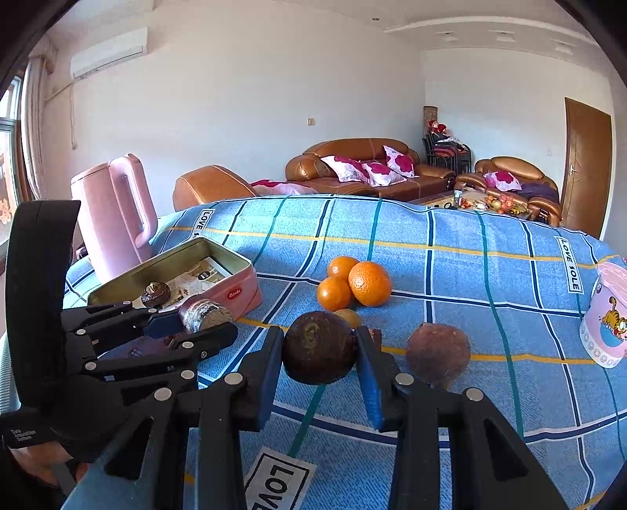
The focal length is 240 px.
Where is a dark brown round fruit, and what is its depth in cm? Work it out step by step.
Pixel: (318, 347)
Opposite edges: (319, 310), (319, 385)
Size in the image = 385 - 310 = 75 px
Actual size: about 3.6 cm
Depth = focal length * actual size / size in the image = 240 * 3.6 / 75 = 11.5 cm
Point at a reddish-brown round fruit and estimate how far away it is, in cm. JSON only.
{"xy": [438, 352], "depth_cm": 13.7}
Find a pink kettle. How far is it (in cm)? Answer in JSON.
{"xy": [114, 214], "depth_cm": 30.1}
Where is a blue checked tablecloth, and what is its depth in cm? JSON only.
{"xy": [451, 251], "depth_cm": 27.0}
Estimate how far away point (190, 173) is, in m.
1.18
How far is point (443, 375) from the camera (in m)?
0.13
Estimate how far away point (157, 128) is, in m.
1.52
